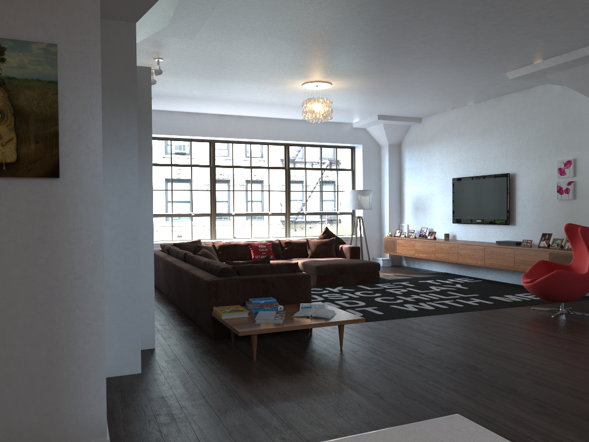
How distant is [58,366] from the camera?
7.71 ft

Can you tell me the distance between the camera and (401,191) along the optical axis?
10.8m

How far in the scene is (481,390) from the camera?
3315 millimetres

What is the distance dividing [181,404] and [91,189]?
4.87 feet

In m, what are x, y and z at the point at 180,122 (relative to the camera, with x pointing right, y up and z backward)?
(-2.06, 1.79, -9.26)

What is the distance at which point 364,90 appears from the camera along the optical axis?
7743 mm

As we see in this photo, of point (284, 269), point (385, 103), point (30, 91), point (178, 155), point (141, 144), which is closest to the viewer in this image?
point (30, 91)

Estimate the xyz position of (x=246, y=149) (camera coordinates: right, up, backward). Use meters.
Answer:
(-0.96, 1.41, -10.15)

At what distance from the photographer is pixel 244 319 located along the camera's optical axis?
4.29m

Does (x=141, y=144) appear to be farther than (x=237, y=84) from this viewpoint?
No

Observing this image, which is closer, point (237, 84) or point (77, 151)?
point (77, 151)

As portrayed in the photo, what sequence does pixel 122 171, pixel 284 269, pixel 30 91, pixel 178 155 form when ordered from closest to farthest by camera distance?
pixel 30 91
pixel 122 171
pixel 284 269
pixel 178 155

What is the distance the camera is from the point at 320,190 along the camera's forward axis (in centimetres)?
1078

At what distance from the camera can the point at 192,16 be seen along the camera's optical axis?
14.8ft

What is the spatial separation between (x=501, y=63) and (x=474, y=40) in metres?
1.06

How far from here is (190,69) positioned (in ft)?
21.3

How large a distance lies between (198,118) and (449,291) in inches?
211

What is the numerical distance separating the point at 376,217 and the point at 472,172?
8.50ft

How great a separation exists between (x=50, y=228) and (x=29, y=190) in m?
0.19

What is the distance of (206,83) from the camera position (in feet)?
23.8

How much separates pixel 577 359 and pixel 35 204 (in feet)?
12.9

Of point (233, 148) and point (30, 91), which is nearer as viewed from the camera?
point (30, 91)

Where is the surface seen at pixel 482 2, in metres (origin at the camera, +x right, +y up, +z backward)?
(1.65, 1.92, -4.47)
